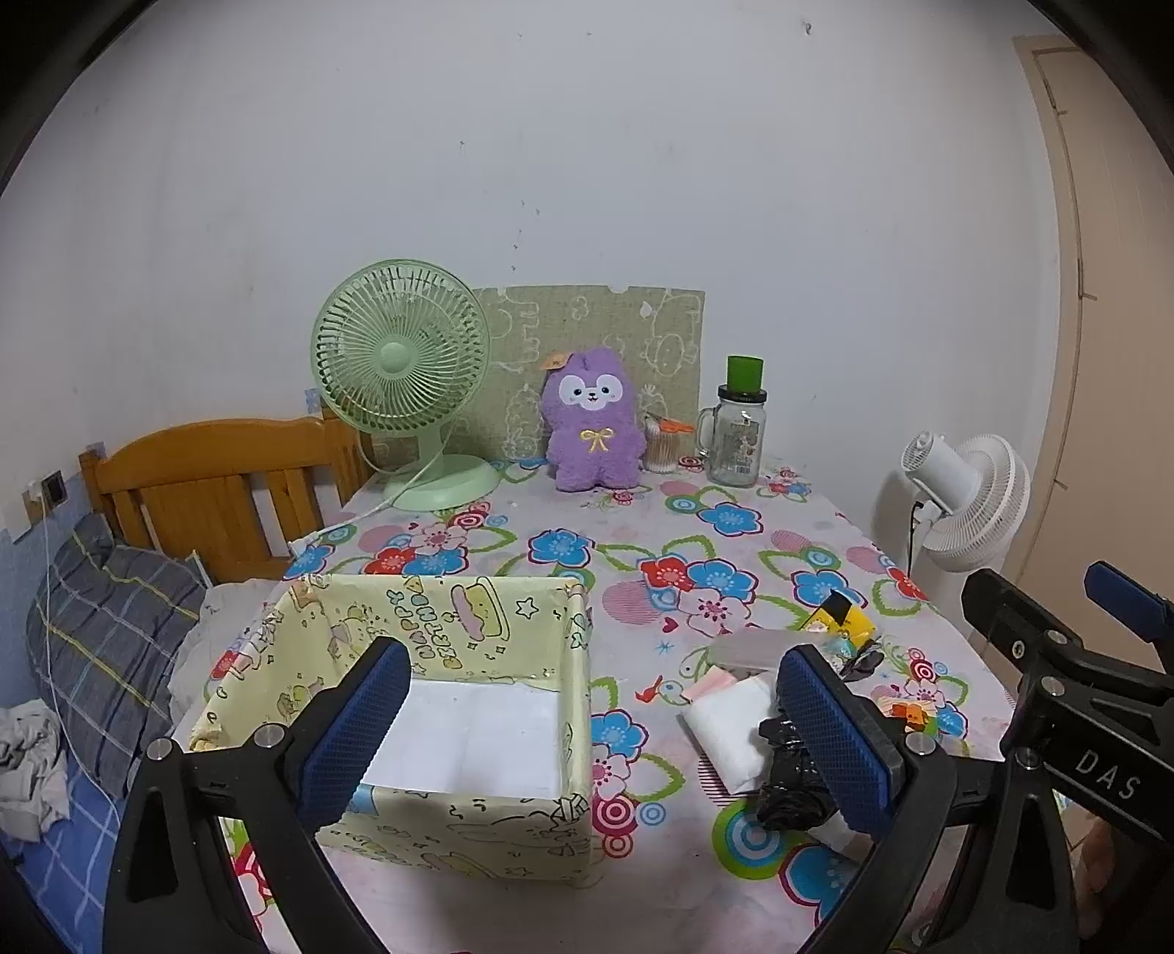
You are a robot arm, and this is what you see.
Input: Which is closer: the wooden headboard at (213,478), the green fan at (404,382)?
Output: the green fan
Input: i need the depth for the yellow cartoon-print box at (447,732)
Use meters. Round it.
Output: 0.26 meters
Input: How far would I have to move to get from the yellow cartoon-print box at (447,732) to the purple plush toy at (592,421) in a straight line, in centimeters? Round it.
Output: 45 centimeters
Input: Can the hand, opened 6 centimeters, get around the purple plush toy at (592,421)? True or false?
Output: false
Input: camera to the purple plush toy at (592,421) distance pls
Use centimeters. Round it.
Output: 61 centimeters
